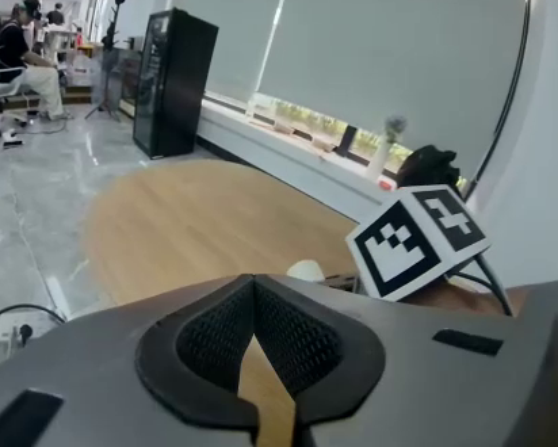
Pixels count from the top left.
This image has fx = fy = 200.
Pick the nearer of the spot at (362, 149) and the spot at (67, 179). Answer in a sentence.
Of the spot at (362, 149) and the spot at (67, 179), the one in front from the camera's view is the spot at (67, 179).
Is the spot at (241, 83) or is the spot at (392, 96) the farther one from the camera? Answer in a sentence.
Between the spot at (241, 83) and the spot at (392, 96), the greater distance from the camera belongs to the spot at (241, 83).
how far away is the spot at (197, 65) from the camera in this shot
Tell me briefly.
The spot at (197, 65) sits 106.4 cm from the camera.
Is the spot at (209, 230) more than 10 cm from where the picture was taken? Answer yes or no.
yes
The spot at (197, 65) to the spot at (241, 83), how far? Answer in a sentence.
The spot at (241, 83) lies at a distance from the spot at (197, 65) of about 50.5 cm.
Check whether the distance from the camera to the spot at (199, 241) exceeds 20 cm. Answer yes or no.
yes
